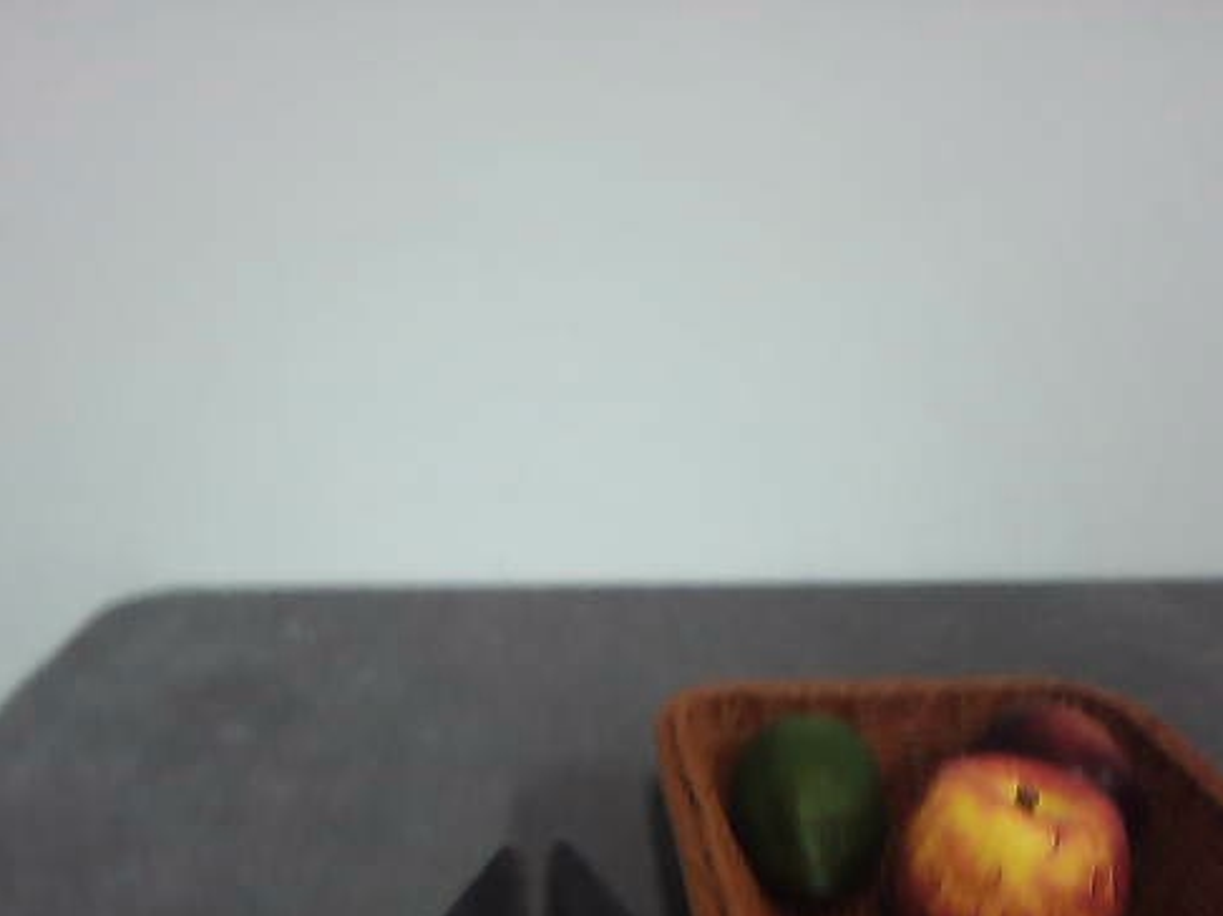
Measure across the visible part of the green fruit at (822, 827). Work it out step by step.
Actual size ≈ 6.8 cm
Endpoints: (769, 722), (854, 891)
Size in pixels = √((854 − 769)² + (891 − 722)²) = 189 px
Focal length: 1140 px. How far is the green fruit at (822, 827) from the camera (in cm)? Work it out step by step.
Distance from the camera = focal length × actual size ÷ size in pixels = 1140 × 6.8 ÷ 189 = 41.0 cm
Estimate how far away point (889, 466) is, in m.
0.740
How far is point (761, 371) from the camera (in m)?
0.711
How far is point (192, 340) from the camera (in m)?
0.692
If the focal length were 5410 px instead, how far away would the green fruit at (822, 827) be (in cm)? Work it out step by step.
Distance from the camera = focal length × actual size ÷ size in pixels = 5410 × 6.8 ÷ 189 = 194.6 cm
